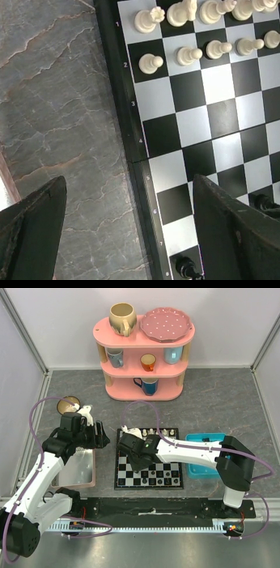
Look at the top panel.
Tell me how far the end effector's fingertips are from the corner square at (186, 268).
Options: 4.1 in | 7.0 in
7.0 in
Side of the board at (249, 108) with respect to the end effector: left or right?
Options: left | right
right
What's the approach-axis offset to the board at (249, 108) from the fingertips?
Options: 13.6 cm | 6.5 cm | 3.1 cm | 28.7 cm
13.6 cm
